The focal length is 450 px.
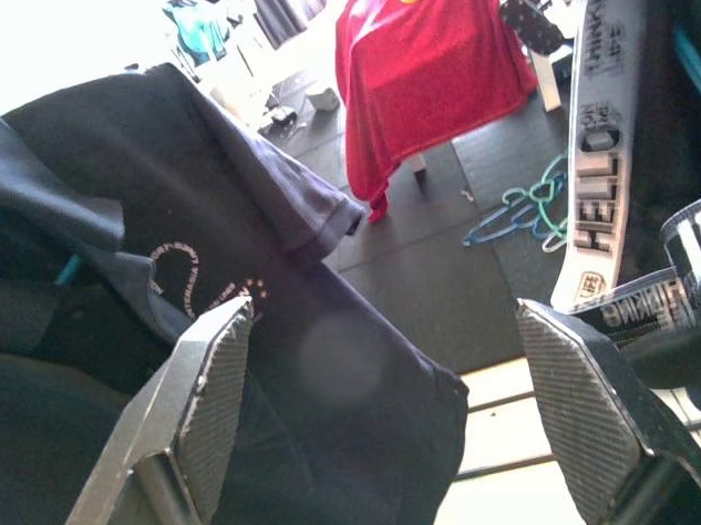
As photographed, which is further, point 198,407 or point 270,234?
point 270,234

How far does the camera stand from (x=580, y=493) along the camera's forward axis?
3.28 inches

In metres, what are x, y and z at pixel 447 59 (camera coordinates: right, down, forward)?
(0.247, -0.517, 1.133)

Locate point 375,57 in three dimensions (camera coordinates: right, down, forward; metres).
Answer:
(0.067, -0.543, 1.177)

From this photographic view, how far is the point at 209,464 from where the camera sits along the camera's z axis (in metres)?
0.078

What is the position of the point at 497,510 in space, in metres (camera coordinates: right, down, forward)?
(0.264, 0.443, 0.812)

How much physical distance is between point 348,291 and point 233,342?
37.6cm

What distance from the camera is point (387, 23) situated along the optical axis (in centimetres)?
115.4

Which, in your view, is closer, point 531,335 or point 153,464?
point 153,464

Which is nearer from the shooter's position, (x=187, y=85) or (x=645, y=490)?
(x=645, y=490)

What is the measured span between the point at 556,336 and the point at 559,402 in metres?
0.013

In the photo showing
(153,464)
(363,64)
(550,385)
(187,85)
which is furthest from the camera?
(363,64)

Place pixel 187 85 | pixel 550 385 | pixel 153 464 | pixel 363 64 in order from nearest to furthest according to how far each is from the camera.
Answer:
pixel 153 464
pixel 550 385
pixel 187 85
pixel 363 64

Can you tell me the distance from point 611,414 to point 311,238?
1.100ft

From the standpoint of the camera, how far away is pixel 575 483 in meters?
0.086

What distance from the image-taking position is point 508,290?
1035 mm

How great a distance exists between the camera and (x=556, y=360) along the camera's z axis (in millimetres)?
92

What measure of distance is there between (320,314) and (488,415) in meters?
0.612

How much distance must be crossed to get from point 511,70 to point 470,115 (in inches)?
5.57

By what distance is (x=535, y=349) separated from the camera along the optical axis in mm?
104

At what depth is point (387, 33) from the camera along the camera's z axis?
116.1cm

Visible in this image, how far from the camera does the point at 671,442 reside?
67mm

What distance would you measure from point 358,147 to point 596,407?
122.9cm
